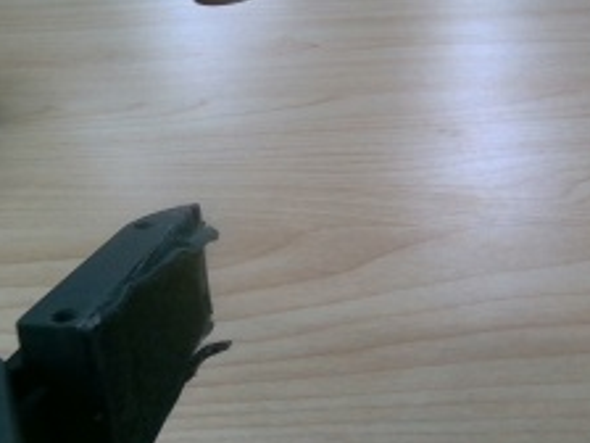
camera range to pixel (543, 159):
210mm
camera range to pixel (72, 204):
243mm
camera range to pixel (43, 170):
268mm
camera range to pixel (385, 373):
153mm
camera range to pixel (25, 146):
289mm
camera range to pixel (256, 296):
184mm
